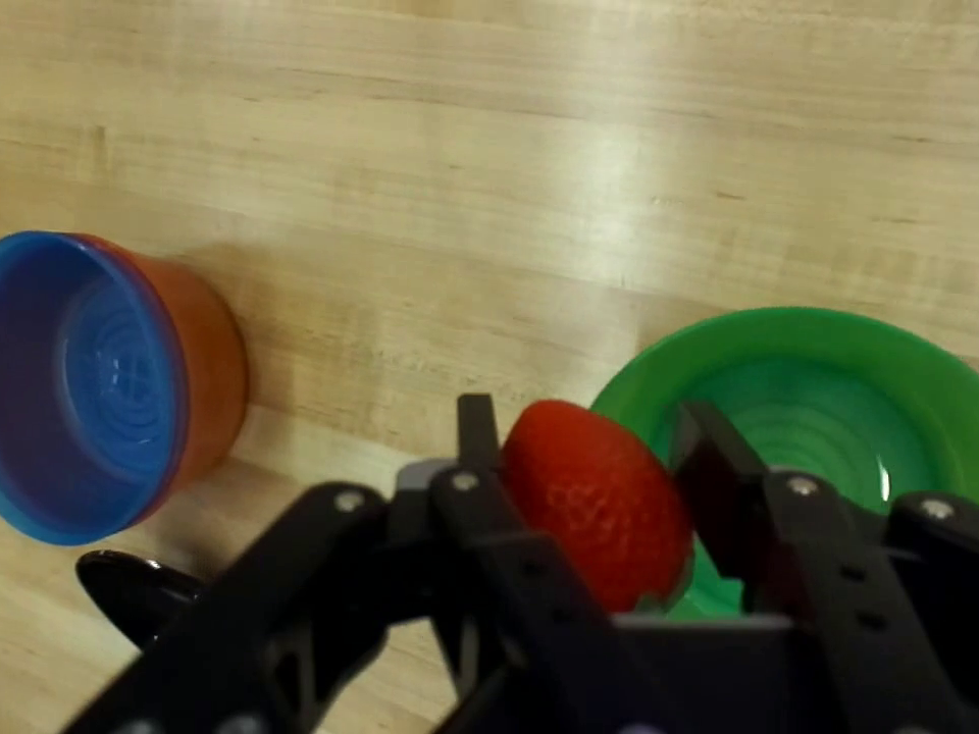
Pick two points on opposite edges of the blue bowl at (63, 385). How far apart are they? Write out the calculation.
Actual size: about 11.7 cm
Opposite edges: (33, 232), (94, 541)
Size in the image = sqrt((94 - 33)^2 + (541 - 232)^2) = 315 px
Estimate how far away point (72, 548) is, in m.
0.374
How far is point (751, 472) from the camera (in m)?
0.132
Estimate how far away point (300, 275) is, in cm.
30.3
